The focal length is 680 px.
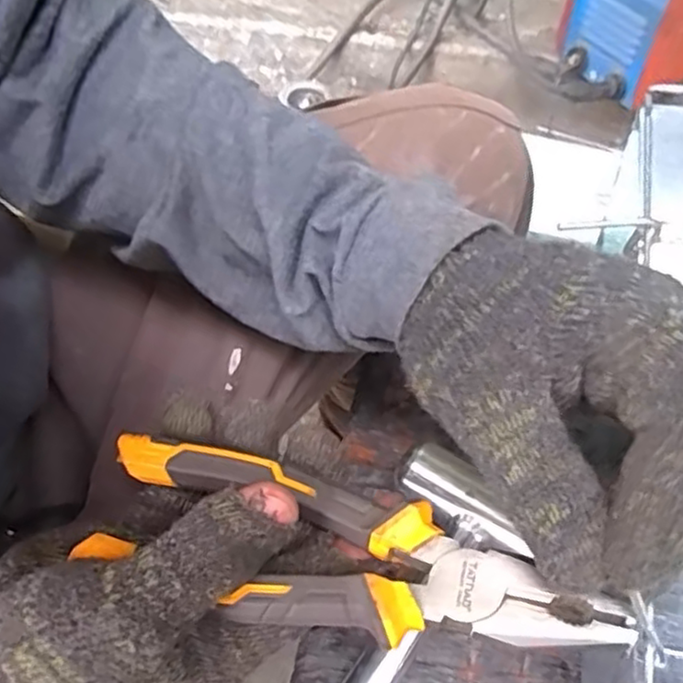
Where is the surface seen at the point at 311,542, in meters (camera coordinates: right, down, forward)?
(-0.011, 0.078, 0.246)

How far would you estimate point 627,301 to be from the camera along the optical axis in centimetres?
20.0

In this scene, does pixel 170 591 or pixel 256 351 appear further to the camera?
pixel 256 351

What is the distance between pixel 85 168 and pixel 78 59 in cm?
4.0

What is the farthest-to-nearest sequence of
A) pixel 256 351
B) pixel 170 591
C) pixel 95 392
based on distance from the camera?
pixel 95 392, pixel 256 351, pixel 170 591

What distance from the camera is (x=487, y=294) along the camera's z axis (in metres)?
0.225

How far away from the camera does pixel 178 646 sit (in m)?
0.213

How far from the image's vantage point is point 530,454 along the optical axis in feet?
0.653

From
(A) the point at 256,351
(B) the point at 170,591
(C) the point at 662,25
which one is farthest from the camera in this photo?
(C) the point at 662,25

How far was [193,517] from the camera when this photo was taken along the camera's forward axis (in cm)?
21.7

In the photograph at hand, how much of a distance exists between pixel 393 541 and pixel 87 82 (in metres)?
0.228

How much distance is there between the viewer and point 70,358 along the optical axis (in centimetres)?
40.6

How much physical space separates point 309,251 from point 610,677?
0.252 meters

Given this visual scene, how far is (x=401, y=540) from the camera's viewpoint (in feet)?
0.742

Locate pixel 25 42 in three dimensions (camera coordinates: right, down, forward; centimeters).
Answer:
(-12.5, -11.1, 30.4)

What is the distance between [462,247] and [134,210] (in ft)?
0.492

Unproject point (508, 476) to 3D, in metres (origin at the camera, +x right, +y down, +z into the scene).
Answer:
(0.050, 0.042, 0.200)

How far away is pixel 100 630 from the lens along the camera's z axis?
0.194 m

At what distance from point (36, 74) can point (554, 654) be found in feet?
1.150

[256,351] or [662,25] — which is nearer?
[256,351]

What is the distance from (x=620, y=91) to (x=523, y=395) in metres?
0.917

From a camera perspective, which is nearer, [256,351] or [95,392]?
[256,351]

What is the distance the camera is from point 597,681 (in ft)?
1.032
